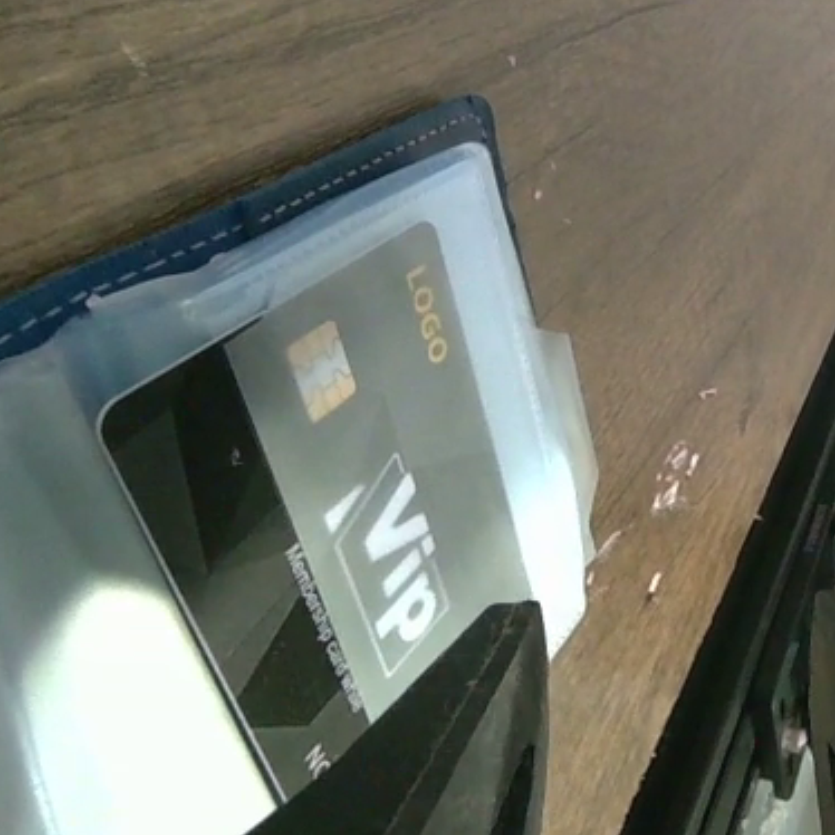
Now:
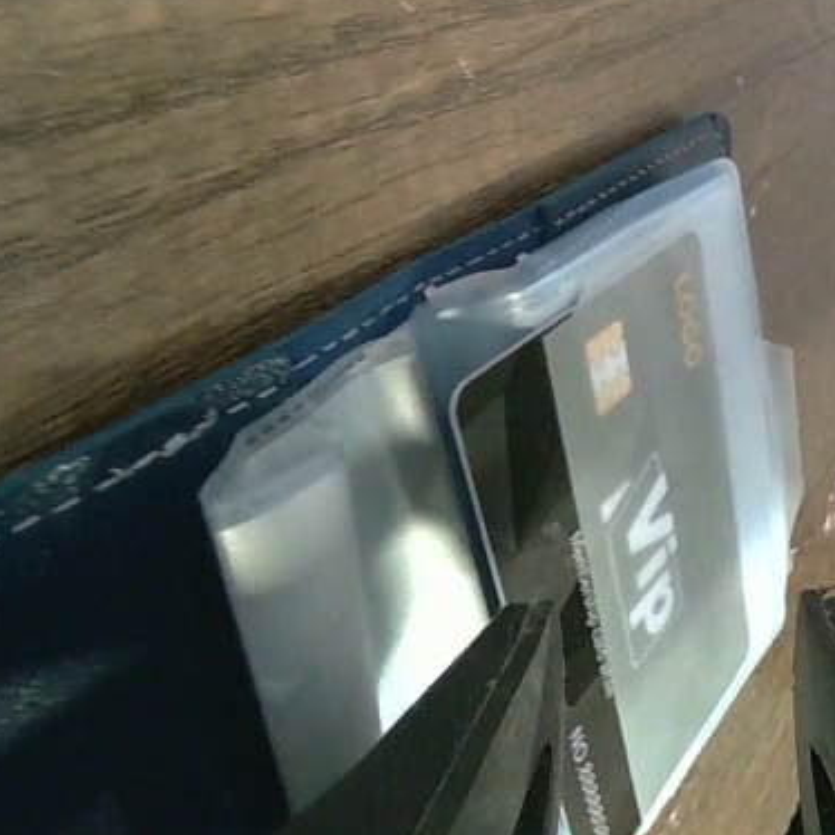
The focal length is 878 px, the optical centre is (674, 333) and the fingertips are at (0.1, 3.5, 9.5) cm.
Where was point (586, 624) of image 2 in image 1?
[318, 639]
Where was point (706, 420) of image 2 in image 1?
[462, 416]
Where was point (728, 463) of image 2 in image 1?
[496, 457]
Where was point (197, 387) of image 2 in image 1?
out of view
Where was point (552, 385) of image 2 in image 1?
[242, 395]
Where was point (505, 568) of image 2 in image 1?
[194, 591]
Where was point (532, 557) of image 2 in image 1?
[231, 576]
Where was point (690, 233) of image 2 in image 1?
[423, 223]
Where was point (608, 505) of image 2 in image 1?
[334, 514]
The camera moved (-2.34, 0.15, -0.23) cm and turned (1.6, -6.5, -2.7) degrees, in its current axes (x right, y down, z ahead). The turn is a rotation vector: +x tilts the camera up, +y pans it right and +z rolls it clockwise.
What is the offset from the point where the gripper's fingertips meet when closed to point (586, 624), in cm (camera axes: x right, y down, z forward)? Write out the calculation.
Match in image 1: (318, 639)
Lens distortion: small
Corrected for the turn = (318, 639) rotated by (-1.6, 6.5, 2.7) degrees = (413, 640)
Parallax in x = 413 - 586 = -173 px
Pixels from centre = 413 - 674 = -261 px
Depth = (focal length * move right - pixels from centre * move ahead) / parallax = (878 * (-2.34) - (-261) * (-0.23)) / (-173) = (-2054.52 - 60.03) / (-173) = -2114.55 / (-173) = 12.2 cm
Right of the camera = (x - centre x) * depth / focal length = (586 - 674) * 12.2 / 878 = -1.2 cm
Down from the camera = (y - centre y) * depth / focal length = (624 - 333) * 12.2 / 878 = 4.0 cm
Offset = (right, down, depth) - fingertips = (-1.2, 4.0, 12.2) - (0.1, 3.5, 9.5) = (-1.3, 0.5, 2.7) cm
Between the fingers? no
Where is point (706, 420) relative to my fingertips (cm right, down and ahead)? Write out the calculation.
Match in image 1: (462, 416)
Lens distortion: small
Corrected for the turn = (462, 416) rotated by (-1.6, 6.5, 2.7) degrees = (560, 431)
Parallax in x = 560 - 706 = -146 px
Pixels from centre = 560 - 674 = -114 px
Depth = (focal length * move right - pixels from centre * move ahead) / parallax = (878 * (-2.34) - (-114) * (-0.23)) / (-146) = (-2054.52 - 26.22) / (-146) = -2080.74 / (-146) = 14.3 cm
Right of the camera = (x - centre x) * depth / focal length = (706 - 674) * 14.3 / 878 = 0.5 cm
Down from the camera = (y - centre y) * depth / focal length = (420 - 333) * 14.3 / 878 = 1.4 cm
Offset = (right, down, depth) - fingertips = (0.5, 1.4, 14.3) - (0.1, 3.5, 9.5) = (0.4, -2.1, 4.8) cm
Between the fingers? no
